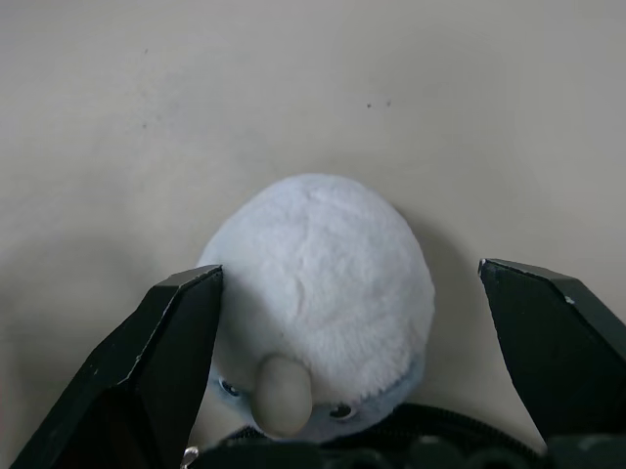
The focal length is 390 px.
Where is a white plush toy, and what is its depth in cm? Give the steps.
Location: (329, 297)
Opposite edges: (307, 175), (330, 438)
Span in pixels = √((330 - 307)² + (438 - 175)²) = 264 px
Physical span ≈ 6.7 cm
Depth = focal length × physical span / span in pixels = 390 × 6.7 / 264 = 9.9 cm
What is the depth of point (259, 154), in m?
0.179
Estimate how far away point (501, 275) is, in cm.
9.2
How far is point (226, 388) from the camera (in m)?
0.092
